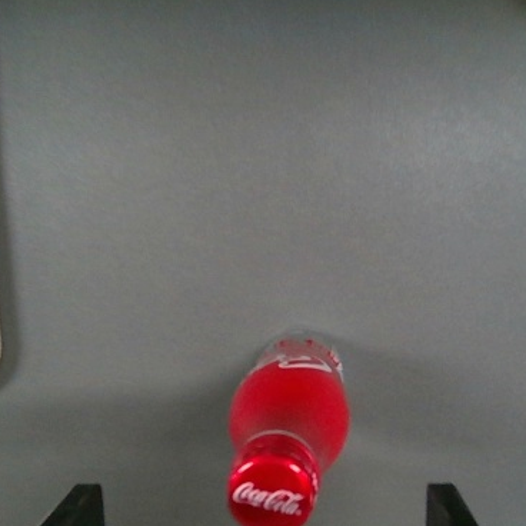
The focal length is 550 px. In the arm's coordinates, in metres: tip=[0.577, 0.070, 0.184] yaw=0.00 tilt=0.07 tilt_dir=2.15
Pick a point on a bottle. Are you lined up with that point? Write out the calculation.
Bottle: at (289, 410)
Going straight down, the gripper lands at: (260, 490)
Offset right in the image ≈ 0.006 m
Offset up in the image ≈ 0.011 m
Image right, in the arm's axes = (cos(yaw), sin(yaw)) = (cos(0.00), sin(0.00)) = (1.000, 0.000)
Image up, in the arm's axes = (-sin(yaw), cos(yaw)) = (0.000, 1.000)
Move = offset right × image right + offset up × image up = 0.006 × (1.000, 0.000) + 0.011 × (0.000, 1.000) = (0.006, 0.011) m
Goal = tip + move = (0.577, 0.070) + (0.006, 0.011) = (0.583, 0.081) m
Length of the move = √(0.006² + 0.011²) = 0.013 m
Lined up (within 0.02 m)? 0.013 < 0.02, so yes
